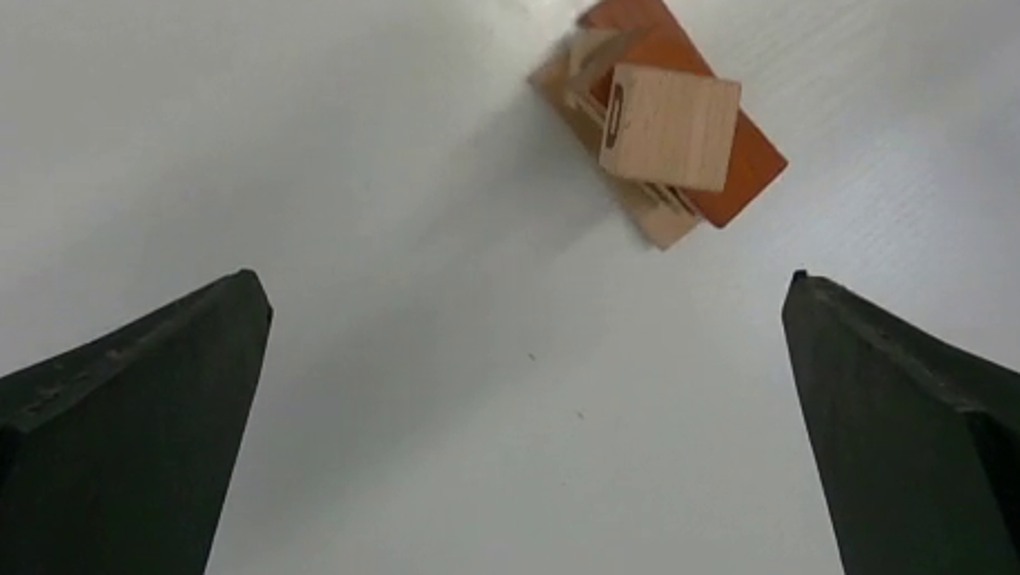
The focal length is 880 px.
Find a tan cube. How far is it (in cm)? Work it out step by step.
Location: (669, 132)
Edges: (606, 117), (733, 138)
Span in the image = √((733 − 606)² + (138 − 117)²) = 129 px
Real span ≈ 3.4 cm
Distance = focal length × real span / span in the image = 880 × 3.4 / 129 = 23.2 cm
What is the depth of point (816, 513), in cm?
39.6
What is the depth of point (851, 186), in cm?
37.7
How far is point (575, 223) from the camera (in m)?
0.366
